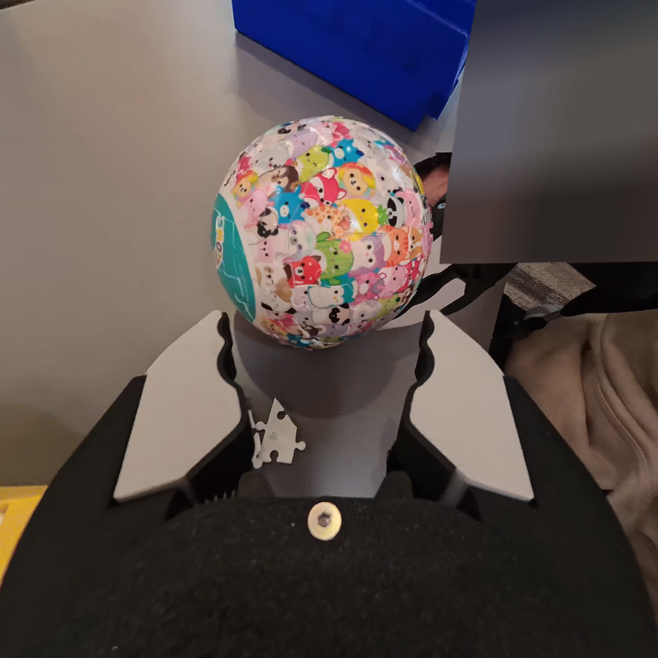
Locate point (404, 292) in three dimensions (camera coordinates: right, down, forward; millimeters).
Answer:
(36, -17, 131)

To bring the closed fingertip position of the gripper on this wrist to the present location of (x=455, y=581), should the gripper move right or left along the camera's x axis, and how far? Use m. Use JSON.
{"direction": "right", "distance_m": 0.021}

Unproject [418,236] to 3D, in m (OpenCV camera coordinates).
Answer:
(0.040, -0.041, 0.122)

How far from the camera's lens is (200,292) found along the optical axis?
0.214 m

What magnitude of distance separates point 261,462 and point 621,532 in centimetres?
16.8

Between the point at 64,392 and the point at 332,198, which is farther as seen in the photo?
the point at 64,392

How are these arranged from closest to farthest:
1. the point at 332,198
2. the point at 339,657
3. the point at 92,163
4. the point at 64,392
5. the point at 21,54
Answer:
the point at 339,657 < the point at 332,198 < the point at 64,392 < the point at 92,163 < the point at 21,54

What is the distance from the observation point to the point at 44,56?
262 mm

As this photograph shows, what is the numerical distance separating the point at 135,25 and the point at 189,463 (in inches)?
19.04

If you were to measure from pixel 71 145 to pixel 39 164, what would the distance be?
30mm

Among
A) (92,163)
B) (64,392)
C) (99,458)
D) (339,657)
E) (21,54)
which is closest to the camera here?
(339,657)

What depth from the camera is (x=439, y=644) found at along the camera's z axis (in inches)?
1.45

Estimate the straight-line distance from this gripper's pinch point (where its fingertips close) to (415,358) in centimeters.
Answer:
12.9

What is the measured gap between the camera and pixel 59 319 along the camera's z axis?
18.4cm

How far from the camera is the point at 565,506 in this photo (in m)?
0.055

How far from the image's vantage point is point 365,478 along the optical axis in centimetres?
19.4

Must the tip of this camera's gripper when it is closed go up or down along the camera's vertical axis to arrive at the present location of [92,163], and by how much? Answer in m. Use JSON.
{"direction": "up", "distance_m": 0.130}

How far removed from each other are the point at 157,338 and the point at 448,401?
19.4cm

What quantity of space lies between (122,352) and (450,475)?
208 millimetres

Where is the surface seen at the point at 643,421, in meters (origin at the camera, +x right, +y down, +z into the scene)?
(0.244, 0.072, 0.214)

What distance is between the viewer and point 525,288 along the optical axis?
1.333m

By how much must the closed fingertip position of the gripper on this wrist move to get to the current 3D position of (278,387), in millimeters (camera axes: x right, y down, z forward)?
(-36, 52, 59)

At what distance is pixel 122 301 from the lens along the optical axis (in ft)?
0.650

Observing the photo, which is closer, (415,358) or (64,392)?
(64,392)

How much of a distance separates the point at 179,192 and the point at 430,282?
22.7cm

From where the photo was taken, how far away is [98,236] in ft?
0.693

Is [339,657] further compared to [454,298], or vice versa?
[454,298]
